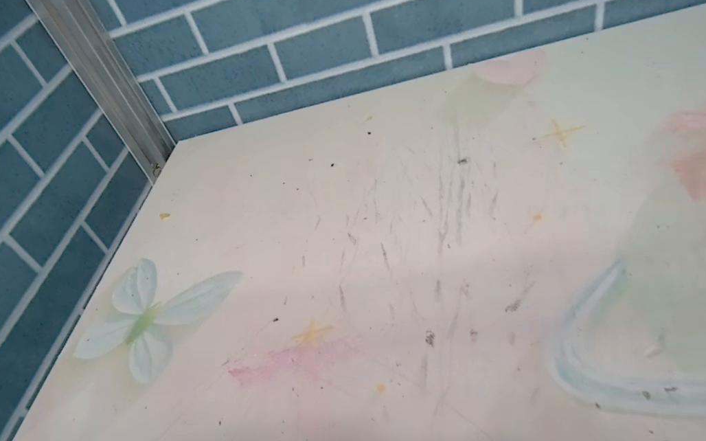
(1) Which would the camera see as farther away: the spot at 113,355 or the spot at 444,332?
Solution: The spot at 113,355
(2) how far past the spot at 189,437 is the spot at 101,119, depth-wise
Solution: Approx. 25.1 centimetres
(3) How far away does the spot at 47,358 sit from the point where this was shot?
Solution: Approx. 36.1 centimetres
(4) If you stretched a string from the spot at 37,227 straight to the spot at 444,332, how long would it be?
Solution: Approx. 35.0 centimetres
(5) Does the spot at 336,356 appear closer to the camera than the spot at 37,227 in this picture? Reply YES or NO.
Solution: YES
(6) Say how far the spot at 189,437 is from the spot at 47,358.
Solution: Approx. 21.7 centimetres
